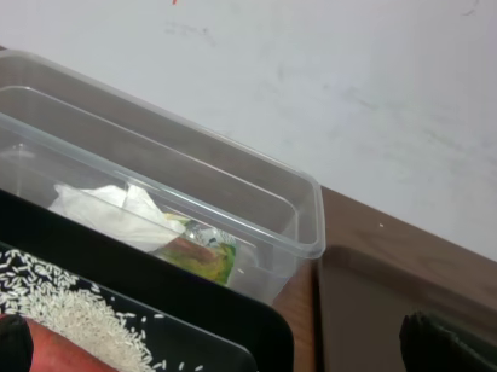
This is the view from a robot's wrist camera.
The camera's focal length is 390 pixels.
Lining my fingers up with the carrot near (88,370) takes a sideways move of 0.070 meters to the left.
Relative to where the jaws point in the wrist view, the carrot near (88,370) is 0.110 meters down.
